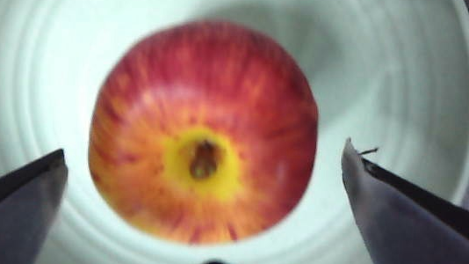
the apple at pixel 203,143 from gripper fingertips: 3 centimetres
